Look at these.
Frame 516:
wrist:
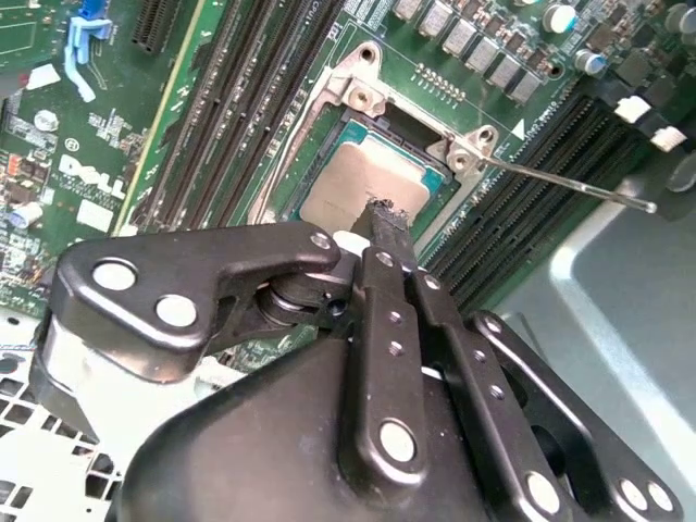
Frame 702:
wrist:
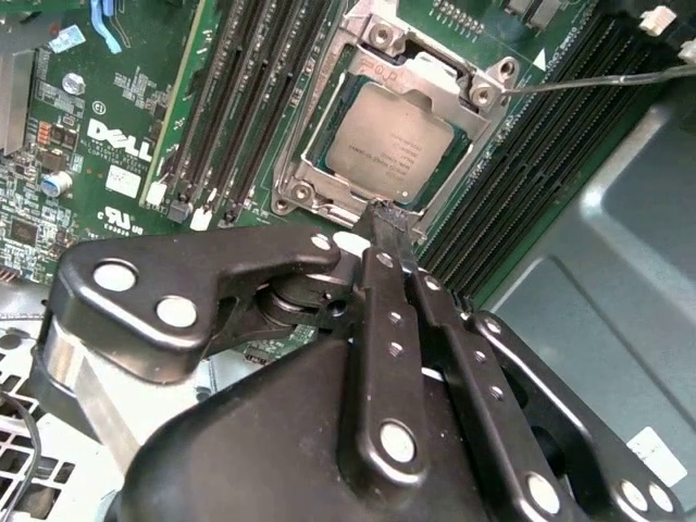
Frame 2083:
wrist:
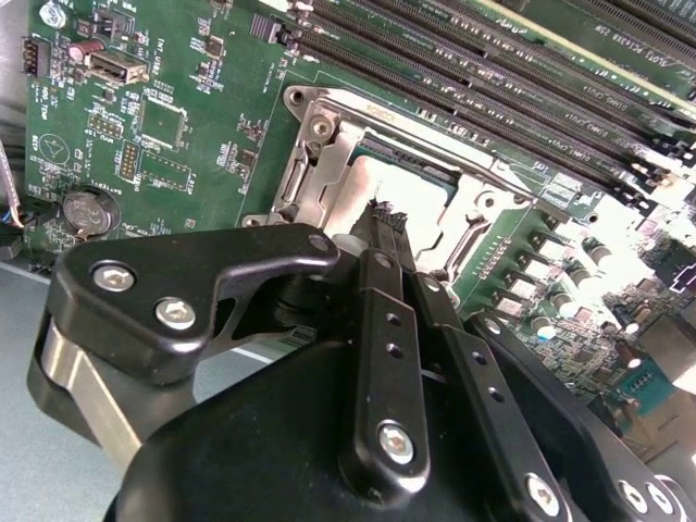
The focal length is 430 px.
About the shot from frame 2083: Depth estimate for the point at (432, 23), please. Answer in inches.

Approx. 5.4 inches

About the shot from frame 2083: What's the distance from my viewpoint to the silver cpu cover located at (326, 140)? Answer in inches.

Approx. 6.3 inches

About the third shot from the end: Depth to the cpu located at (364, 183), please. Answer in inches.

Approx. 6.7 inches

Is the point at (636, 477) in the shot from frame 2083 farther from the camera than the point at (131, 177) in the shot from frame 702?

No

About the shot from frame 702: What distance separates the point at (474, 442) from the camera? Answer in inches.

Approx. 3.0 inches

